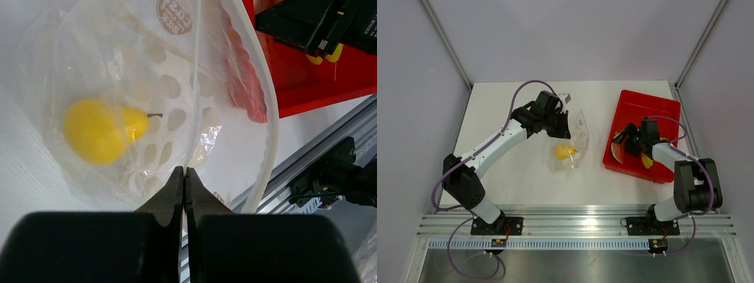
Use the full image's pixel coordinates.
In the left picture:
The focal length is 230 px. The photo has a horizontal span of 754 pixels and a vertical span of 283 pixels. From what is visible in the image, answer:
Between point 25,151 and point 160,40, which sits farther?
point 160,40

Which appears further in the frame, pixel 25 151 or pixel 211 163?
pixel 211 163

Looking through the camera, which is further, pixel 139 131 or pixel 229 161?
pixel 229 161

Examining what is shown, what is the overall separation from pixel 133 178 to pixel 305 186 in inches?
14.46

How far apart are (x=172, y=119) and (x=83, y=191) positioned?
0.159m

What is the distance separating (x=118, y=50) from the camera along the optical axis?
0.947ft

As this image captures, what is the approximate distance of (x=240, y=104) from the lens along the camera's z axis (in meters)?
0.369

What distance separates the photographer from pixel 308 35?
0.252m

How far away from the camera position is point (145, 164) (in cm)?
33.7

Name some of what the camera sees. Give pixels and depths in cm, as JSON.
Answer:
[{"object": "zip-top bag", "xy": [177, 112], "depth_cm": 34.3}]

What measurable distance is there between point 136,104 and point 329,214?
53.5 cm

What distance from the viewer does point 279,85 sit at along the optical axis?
0.409 metres

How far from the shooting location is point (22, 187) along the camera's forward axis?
27.8 cm

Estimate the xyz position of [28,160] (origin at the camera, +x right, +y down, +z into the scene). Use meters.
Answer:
(-0.195, 0.021, 0.274)

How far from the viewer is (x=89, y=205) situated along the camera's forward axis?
0.317 metres

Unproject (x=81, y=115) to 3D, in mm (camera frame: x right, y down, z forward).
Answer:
(-132, -35, 279)

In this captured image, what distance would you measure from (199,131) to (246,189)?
15.6 centimetres
